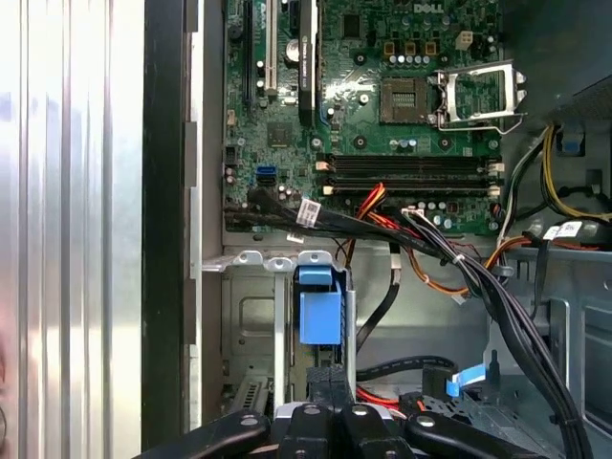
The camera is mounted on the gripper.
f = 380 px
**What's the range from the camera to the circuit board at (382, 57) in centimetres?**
33.6

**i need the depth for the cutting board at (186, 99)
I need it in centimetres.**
Not visible.

